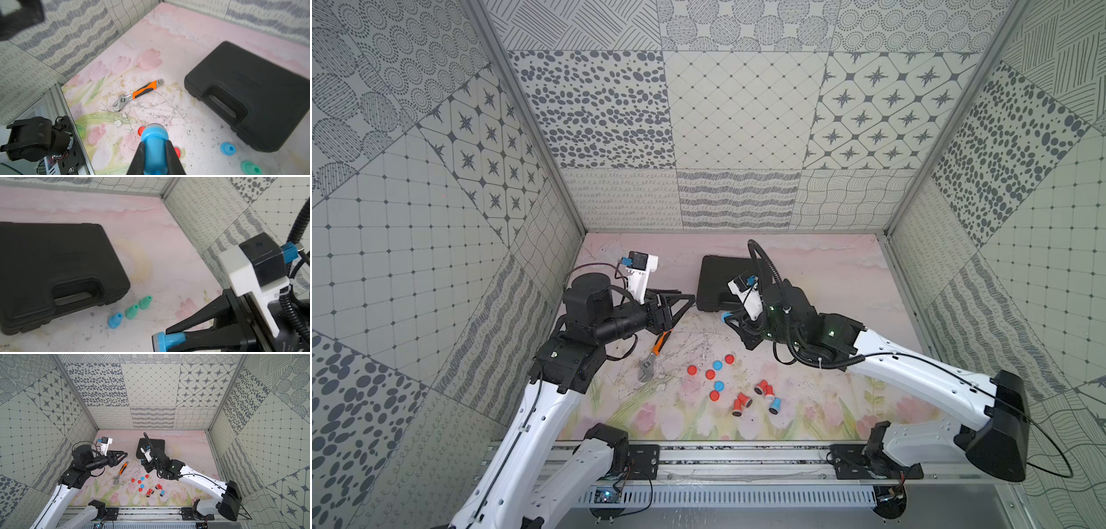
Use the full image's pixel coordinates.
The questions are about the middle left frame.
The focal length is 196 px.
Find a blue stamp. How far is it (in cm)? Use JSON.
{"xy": [168, 344], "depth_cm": 21.0}
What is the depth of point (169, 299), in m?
0.598
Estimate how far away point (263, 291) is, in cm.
16.6
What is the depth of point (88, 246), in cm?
44.1
